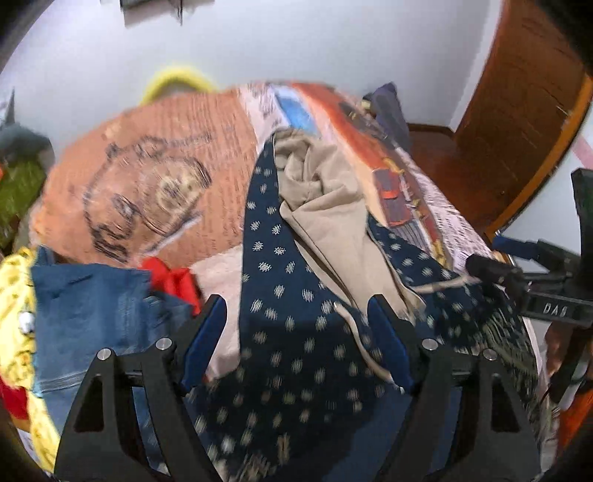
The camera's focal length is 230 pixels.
Is the separation between the surface at [227, 389] and the camera under 0.3 m? Answer yes or no.

yes

If I'm looking through this camera, how far away is the red garment seen at [171, 282]? Tell me briefly.

I'd estimate 0.223 m.

I need to know if the surface at [205, 158] is closer than 0.2 m to the camera. Answer yes or no.

no

How distant is the red garment seen at [171, 282] from the surface at [394, 143]? Tell me briefly.

About 0.526 m, straight-line.

Of the surface at [394, 143] and the surface at [471, 373], which is a longer way from the camera? Tell me briefly.

Looks like the surface at [394, 143].

Looking at this photo, would you say the surface at [391, 76] is nearer to the camera than the surface at [285, 370]? Answer yes or no.

no

The surface at [133, 241] is how far from the camera? Tell me briefly.

It's about 0.283 m away.

How far is the surface at [285, 370] to the surface at [133, 241]? Tell me briefly.

It's about 0.286 m.

